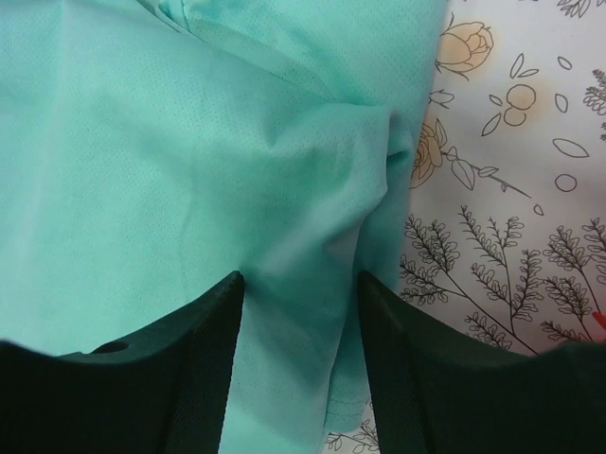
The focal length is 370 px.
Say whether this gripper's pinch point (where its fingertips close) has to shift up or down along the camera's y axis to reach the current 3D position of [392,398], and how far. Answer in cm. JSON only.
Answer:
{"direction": "down", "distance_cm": 2.1}

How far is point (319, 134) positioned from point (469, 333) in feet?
0.31

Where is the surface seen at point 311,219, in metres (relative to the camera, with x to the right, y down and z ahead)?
(0.003, -0.004, 0.134)

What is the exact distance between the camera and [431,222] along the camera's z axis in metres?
0.14

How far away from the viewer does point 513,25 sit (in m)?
0.12

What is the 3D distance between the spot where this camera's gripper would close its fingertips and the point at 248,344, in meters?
0.04

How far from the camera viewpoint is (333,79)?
0.14 metres

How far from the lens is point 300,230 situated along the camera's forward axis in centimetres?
13.6

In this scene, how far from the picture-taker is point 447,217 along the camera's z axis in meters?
0.14

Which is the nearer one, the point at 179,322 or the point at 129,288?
the point at 179,322

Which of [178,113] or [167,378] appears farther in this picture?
[178,113]

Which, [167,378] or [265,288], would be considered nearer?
[167,378]

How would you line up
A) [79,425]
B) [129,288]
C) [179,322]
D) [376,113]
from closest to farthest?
1. [79,425]
2. [179,322]
3. [376,113]
4. [129,288]

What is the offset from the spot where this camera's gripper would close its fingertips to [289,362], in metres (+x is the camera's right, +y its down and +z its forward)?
(-0.004, 0.034, 0.000)

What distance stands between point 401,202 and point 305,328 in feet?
0.20

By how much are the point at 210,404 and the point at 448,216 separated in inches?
4.02

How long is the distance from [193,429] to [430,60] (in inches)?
5.13

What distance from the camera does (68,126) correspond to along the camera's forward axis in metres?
0.16

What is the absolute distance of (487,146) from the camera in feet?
0.42

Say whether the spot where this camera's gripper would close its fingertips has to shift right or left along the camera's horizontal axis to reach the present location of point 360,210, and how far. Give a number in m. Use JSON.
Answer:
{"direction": "right", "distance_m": 0.021}

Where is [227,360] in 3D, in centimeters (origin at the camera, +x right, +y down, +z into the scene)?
(-2.3, 4.0, 11.3)

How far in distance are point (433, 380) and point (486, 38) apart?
0.383 feet

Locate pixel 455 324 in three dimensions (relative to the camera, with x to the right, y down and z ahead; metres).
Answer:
(0.059, 0.037, 0.144)

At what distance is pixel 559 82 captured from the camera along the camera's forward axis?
11.9 centimetres

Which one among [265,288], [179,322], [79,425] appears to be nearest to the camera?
[79,425]

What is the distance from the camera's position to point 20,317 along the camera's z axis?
0.637 ft

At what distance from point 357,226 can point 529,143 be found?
64mm
